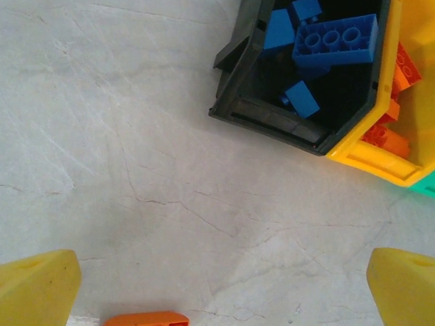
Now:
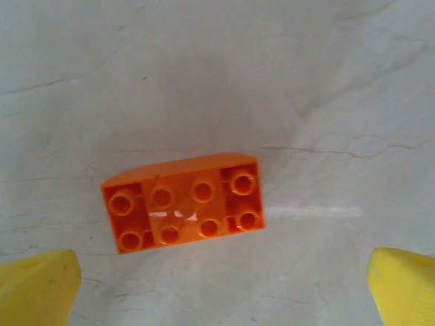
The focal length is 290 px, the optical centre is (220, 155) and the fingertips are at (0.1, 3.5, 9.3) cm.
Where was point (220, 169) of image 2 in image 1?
[169, 324]
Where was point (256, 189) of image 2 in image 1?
out of view
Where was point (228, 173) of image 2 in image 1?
out of view
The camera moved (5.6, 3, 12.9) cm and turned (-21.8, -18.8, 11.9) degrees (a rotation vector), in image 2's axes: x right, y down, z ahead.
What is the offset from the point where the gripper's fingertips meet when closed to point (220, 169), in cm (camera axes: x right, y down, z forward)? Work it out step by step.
In image 1: (169, 324)
Lens distortion: small
Corrected for the turn = (169, 324) rotated by (21.8, 18.8, -11.9) degrees = (287, 196)
Shift in x = 287 - 220 = 67 px
Pixels from centre = 287 - 220 = 67 px
Depth = (focal length * move right - pixels from centre * move ahead) / shift = (290 * 5.6 - 67 * 12.9) / 67 = (1624 - 864.3) / 67 = 759.7 / 67 = 11.3 cm
Right of the camera = (x - centre x) * depth / focal length = (220 - 220) * 11.3 / 290 = 0.0 cm
Down from the camera = (y - centre y) * depth / focal length = (169 - 155) * 11.3 / 290 = 0.5 cm
Offset = (right, down, depth) - fingertips = (0.0, 0.5, 11.3) - (0.1, 3.5, 9.3) = (-0.1, -3.0, 2.0) cm
Would closing now pinch that exact spot? no
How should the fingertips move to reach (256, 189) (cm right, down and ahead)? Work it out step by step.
In image 1: out of view, so can't triangulate
Estimated depth ≈ 11.9 cm
Right of the camera = (x - centre x) * depth / focal length = (256 - 220) * 11.9 / 290 = 1.5 cm
Down from the camera = (y - centre y) * depth / focal length = (189 - 155) * 11.9 / 290 = 1.4 cm
Offset = (right, down, depth) - fingertips = (1.5, 1.4, 11.9) - (0.1, 3.5, 9.3) = (1.4, -2.1, 2.6) cm
Would closing now pinch that exact spot? no
